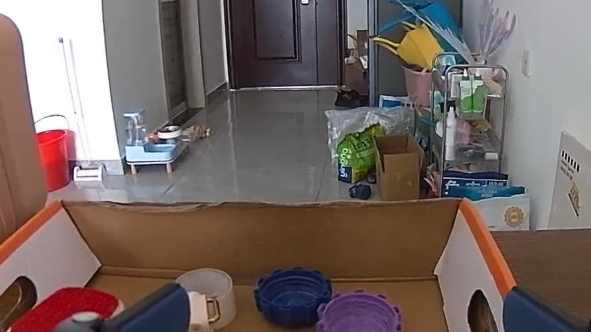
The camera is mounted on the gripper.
the dark blue ridged plastic cap near (292,296) observed depth: 32 centimetres
grip width for the dark blue ridged plastic cap near (292,296): 5 centimetres
the purple ridged plastic cap near (358,325) depth: 29 centimetres
